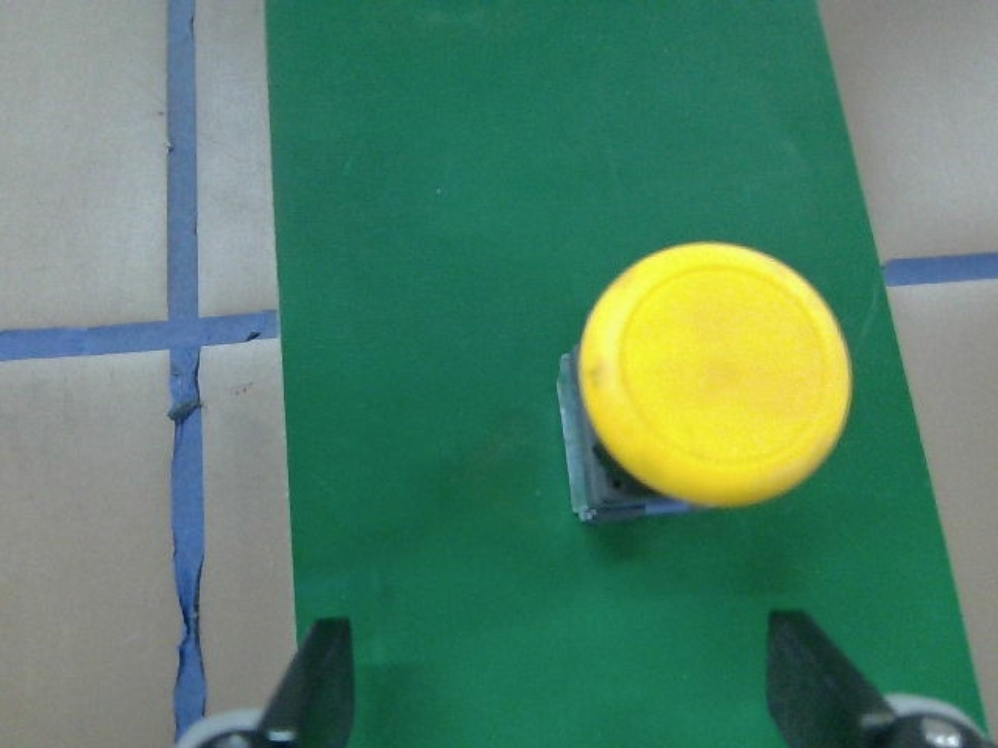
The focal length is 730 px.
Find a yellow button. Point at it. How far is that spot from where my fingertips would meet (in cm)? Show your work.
Where the fingertips would meet: pixel (555, 635), depth ≈ 16.0 cm
Yellow button: pixel (714, 381), depth ≈ 12.3 cm
Ahead = object depth - fingertip depth = 12.3 - 16.0 = -3.7 cm
Right of the fingertips ≈ 2.4 cm
Down from the fingertips ≈ -5.6 cm
Total distance = √(ahead² + right² + down²) = √((-3.7)² + 2.4² + (-5.6)²) = 7.1 cm
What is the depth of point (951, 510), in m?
0.242
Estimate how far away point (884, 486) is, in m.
0.169
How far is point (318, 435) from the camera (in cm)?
16.5
